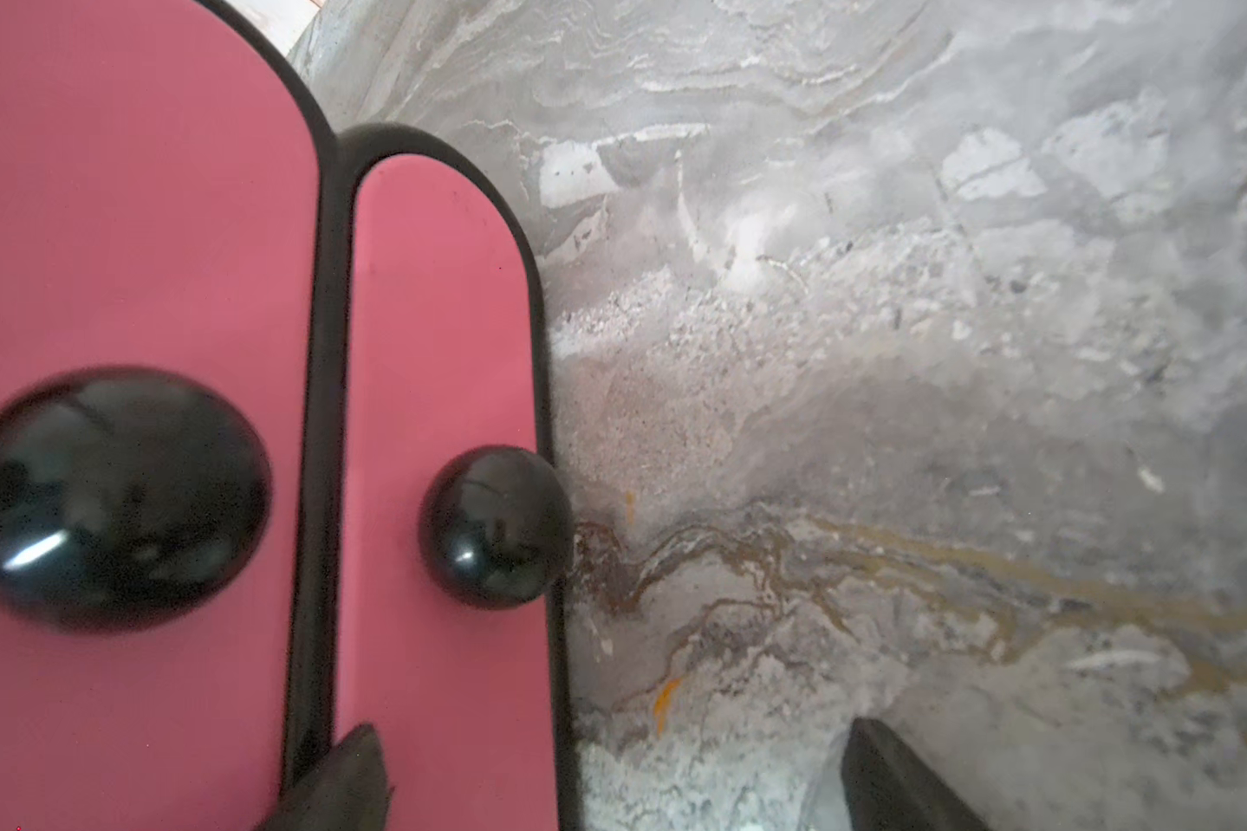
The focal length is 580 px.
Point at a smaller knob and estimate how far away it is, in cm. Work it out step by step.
Location: (492, 526)
Opposite edges: (422, 528), (571, 528)
Size in pixels = 571 − 422 = 149 px
Physical size ≈ 2.9 cm
Distance = focal length × physical size ÷ size in pixels = 580 × 2.9 ÷ 149 = 11.3 cm
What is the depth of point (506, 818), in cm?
11.6
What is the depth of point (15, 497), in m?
0.07
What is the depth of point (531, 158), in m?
0.19
